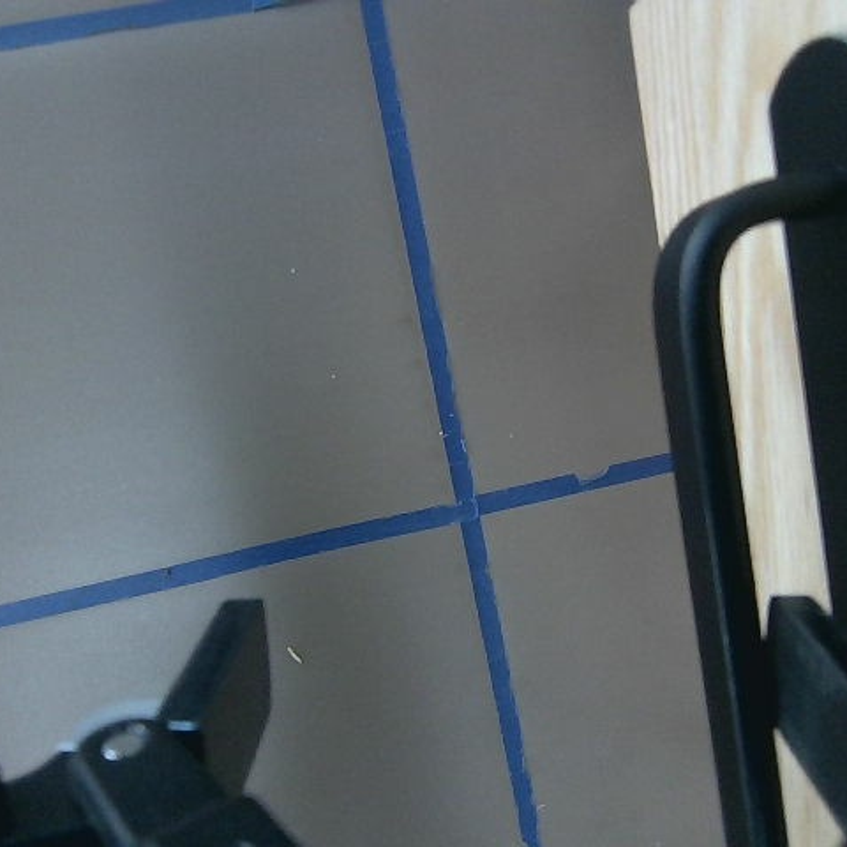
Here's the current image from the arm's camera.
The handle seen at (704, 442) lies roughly 5.2 centimeters from the fingertips.
